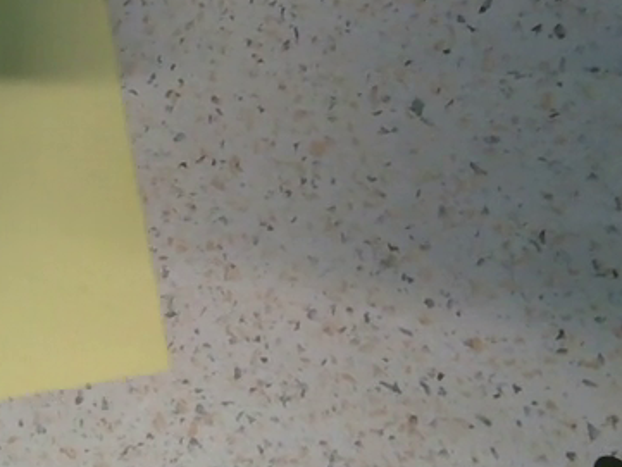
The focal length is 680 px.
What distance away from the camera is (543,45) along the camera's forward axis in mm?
159

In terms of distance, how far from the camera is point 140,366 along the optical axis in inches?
7.59

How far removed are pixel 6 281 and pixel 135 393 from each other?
61 millimetres

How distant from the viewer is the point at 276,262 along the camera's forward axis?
0.179m

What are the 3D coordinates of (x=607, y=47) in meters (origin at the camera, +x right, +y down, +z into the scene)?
(0.065, -0.041, 0.154)

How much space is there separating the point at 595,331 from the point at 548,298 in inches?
0.46

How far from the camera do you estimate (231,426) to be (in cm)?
18.2

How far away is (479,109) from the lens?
16.3 centimetres

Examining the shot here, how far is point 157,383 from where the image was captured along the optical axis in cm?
19.1

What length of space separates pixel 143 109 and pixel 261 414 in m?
0.094

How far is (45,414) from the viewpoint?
0.671 ft

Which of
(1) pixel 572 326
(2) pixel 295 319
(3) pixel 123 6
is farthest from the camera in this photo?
(3) pixel 123 6

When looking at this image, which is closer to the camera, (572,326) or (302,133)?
(572,326)

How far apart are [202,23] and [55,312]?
0.324ft

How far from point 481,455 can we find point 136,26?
5.95 inches

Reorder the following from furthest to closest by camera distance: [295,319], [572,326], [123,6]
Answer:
[123,6] > [295,319] > [572,326]

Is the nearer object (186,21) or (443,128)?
(443,128)

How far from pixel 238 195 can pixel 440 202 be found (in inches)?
2.13

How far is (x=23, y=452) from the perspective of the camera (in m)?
0.207

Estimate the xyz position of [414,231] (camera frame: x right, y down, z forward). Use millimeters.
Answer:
(25, 0, 167)

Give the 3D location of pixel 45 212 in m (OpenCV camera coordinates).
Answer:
(-0.084, -0.007, 0.208)

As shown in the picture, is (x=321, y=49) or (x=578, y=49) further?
(x=321, y=49)

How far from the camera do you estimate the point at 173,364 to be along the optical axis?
189 mm
